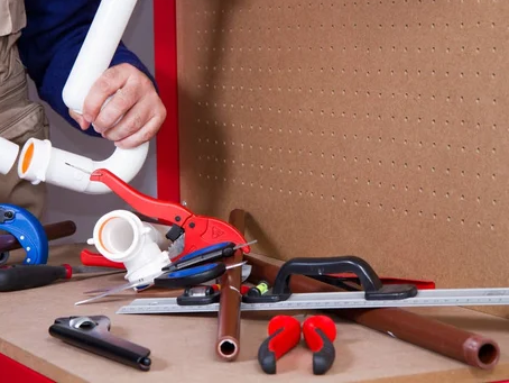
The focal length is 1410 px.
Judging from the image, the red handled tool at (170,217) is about 19 centimetres long.
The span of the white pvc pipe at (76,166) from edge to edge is 4 centimetres.
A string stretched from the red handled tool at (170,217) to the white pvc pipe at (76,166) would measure 17 centimetres.
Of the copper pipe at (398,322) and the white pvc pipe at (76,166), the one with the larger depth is the white pvc pipe.
